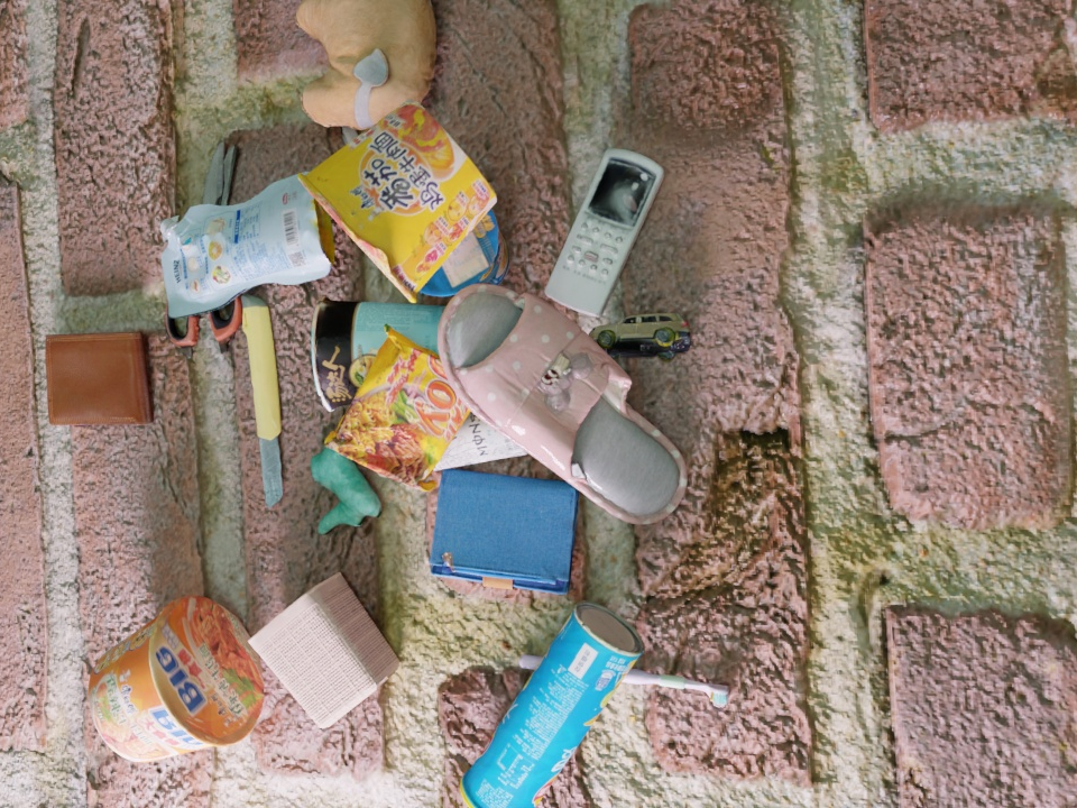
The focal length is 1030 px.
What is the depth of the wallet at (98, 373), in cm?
110.8
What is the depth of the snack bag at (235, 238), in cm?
103.0
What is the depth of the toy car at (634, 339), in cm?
91.8
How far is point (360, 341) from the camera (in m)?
0.909
